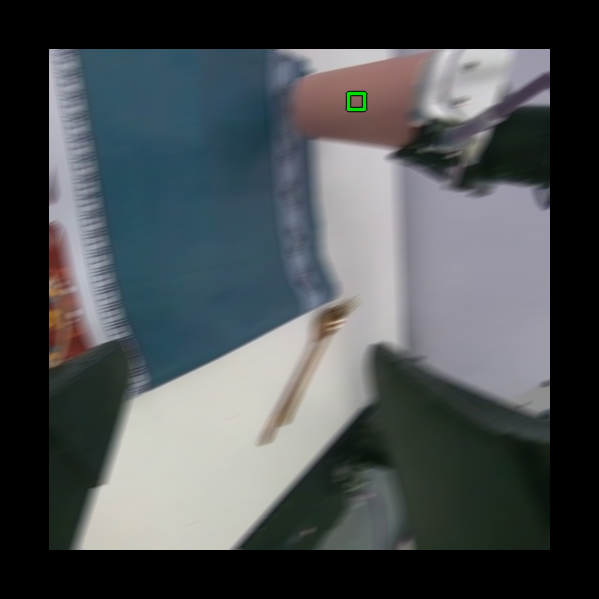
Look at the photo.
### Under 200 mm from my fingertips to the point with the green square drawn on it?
No.

